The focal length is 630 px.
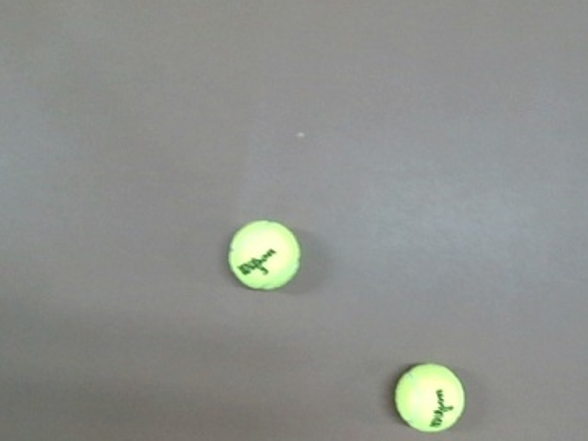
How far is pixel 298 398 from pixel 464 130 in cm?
33.2

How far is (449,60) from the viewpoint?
66.4cm

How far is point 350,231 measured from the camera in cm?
66.2

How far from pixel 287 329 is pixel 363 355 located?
0.280 feet

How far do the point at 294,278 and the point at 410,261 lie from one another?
0.124m

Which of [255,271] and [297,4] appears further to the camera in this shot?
[297,4]

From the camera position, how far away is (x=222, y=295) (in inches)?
26.32

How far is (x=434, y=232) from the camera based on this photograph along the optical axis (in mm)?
655

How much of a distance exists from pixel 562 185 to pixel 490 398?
239 millimetres

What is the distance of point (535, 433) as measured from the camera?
0.634 metres

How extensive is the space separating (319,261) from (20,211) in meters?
0.318

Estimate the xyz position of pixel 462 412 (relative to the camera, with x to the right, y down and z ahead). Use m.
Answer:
(0.180, 0.206, 0.643)

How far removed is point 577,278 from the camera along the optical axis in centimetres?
64.0

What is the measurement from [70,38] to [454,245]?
454 millimetres

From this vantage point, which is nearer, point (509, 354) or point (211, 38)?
point (509, 354)

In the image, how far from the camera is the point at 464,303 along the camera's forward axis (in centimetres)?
64.8

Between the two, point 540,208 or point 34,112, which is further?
point 34,112

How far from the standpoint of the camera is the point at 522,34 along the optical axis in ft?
2.163

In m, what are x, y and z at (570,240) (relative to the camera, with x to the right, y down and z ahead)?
(0.294, 0.021, 0.643)

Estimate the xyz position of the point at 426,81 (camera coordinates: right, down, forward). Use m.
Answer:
(0.140, -0.144, 0.664)

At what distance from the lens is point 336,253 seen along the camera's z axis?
0.662 metres
